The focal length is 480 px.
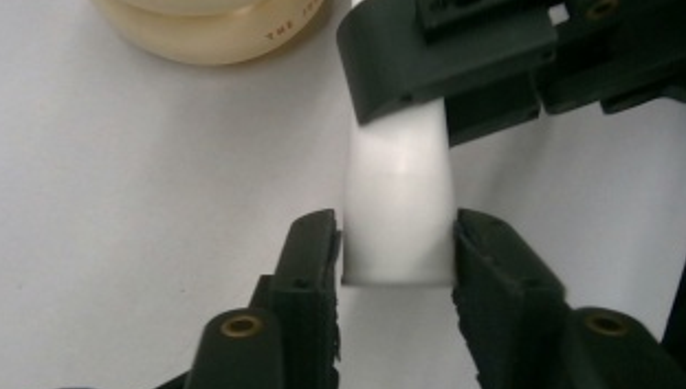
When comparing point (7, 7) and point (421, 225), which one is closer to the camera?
point (421, 225)

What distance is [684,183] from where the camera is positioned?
0.206 m

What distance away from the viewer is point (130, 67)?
0.668 ft

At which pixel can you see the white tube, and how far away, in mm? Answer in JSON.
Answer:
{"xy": [399, 216], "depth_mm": 83}

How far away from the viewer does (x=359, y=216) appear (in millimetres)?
86

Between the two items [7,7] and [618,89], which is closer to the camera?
[618,89]

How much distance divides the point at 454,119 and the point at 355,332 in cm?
10.6

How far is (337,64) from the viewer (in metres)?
0.210

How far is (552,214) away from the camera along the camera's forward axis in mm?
199

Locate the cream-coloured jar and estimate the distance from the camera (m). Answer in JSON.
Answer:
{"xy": [201, 9], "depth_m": 0.162}

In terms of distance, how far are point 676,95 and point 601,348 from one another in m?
0.104

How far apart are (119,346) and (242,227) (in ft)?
0.208

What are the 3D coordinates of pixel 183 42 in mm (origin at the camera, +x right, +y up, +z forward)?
(-59, 56, 182)

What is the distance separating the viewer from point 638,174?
206mm

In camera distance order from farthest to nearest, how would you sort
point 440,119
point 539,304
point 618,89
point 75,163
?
1. point 75,163
2. point 618,89
3. point 440,119
4. point 539,304

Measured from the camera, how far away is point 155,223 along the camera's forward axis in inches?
7.40

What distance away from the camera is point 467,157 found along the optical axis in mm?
203

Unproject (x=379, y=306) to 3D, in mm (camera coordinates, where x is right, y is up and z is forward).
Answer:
(14, -44, 185)

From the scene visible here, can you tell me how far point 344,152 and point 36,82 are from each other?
130 mm
